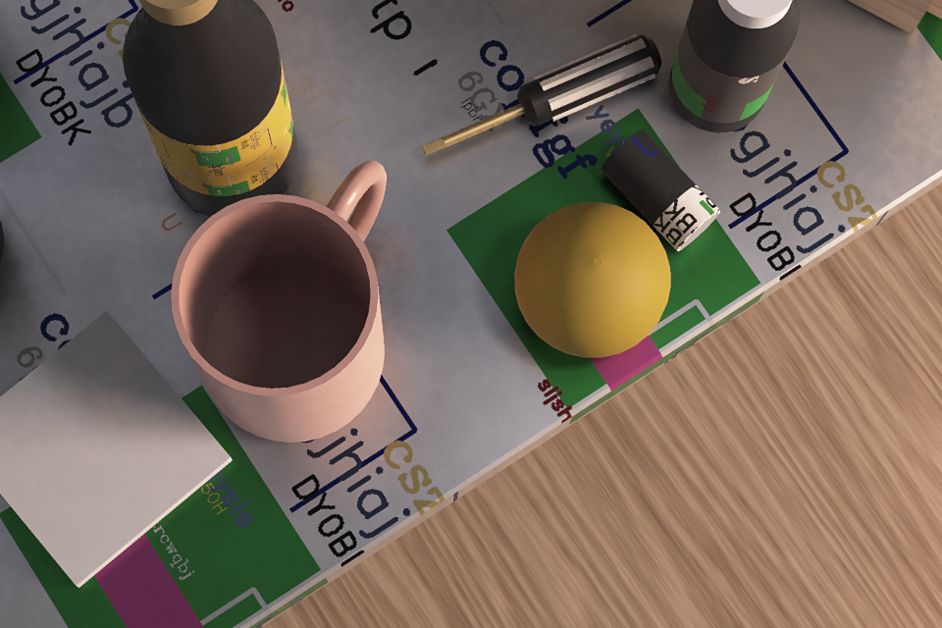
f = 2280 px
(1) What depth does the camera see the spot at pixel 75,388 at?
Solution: 98.5 centimeters
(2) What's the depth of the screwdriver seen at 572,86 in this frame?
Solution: 100.7 centimeters
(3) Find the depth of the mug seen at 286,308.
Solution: 99.9 centimeters
